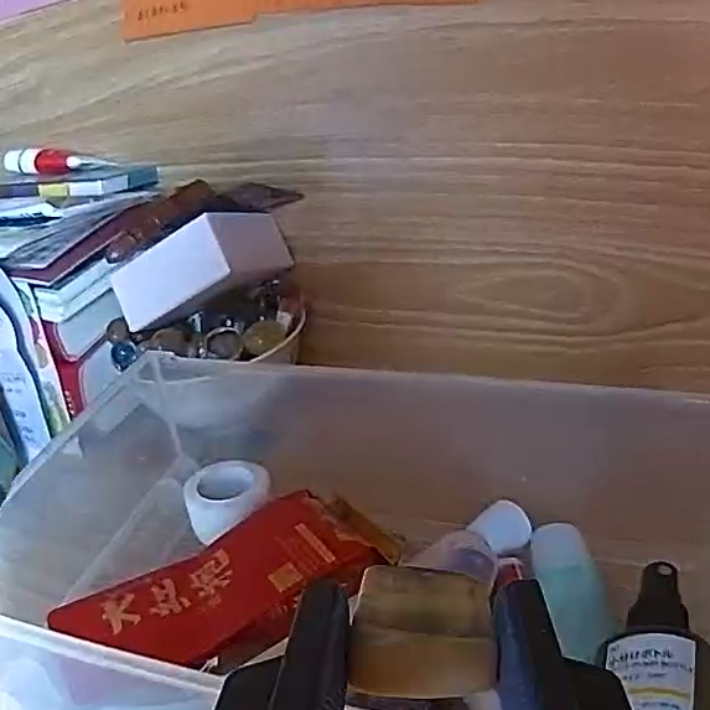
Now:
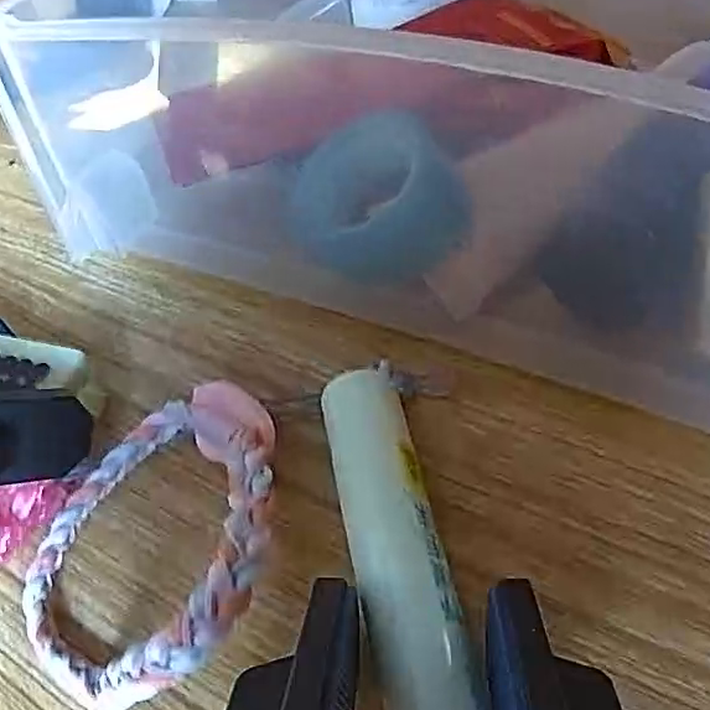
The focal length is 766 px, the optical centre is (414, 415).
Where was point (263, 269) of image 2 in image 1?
out of view
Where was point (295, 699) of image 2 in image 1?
on the gripper
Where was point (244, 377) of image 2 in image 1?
out of view
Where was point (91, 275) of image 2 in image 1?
out of view
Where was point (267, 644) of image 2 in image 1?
out of view
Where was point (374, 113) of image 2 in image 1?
out of view
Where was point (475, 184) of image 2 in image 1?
out of view
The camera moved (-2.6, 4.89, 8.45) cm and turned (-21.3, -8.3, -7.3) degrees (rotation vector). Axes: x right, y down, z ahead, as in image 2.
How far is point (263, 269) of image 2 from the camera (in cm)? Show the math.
Same point in image 1: out of view, so can't triangulate
Depth ≈ 17.5 cm
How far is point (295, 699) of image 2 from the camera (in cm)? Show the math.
Same point in image 1: it moves with the camera, so can't triangulate
Depth ≈ 9.1 cm
